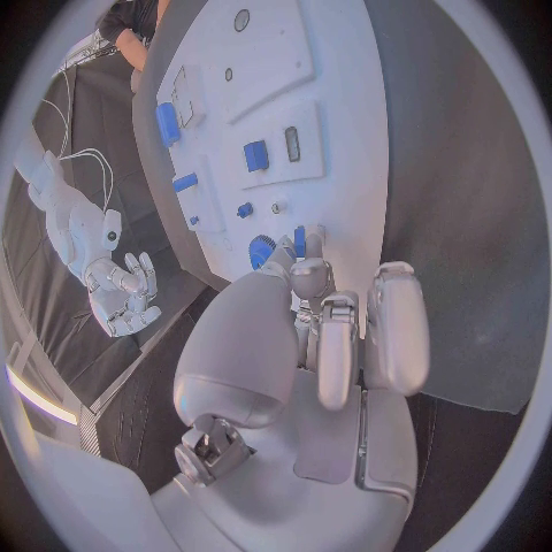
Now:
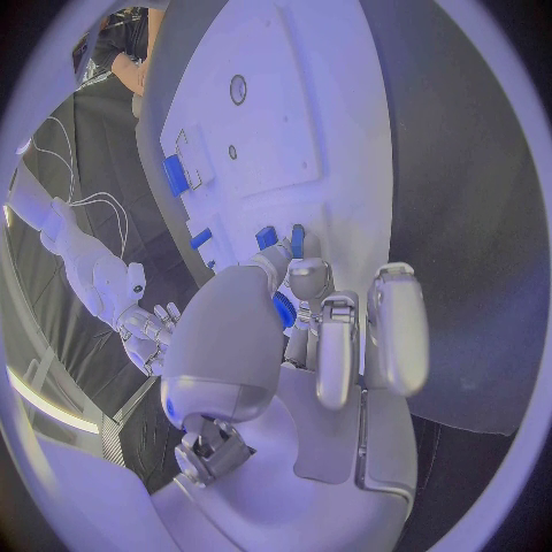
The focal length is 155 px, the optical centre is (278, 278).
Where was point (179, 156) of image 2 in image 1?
[175, 101]
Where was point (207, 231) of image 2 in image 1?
[193, 176]
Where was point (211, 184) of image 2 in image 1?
[202, 123]
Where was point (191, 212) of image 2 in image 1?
[178, 165]
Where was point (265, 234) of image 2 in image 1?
[253, 142]
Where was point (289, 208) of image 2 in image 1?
[281, 115]
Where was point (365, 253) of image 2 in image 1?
[364, 151]
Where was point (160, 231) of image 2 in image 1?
[147, 212]
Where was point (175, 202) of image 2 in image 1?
[163, 165]
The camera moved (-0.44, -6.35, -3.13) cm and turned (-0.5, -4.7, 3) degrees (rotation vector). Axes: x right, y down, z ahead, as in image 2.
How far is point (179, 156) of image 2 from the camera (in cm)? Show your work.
Match in image 1: (175, 101)
Lens distortion: too large to triangulate
Estimated depth ≈ 20.6 cm
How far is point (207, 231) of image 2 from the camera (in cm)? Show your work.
Match in image 1: (193, 176)
Lens distortion: too large to triangulate
Estimated depth ≈ 25.0 cm
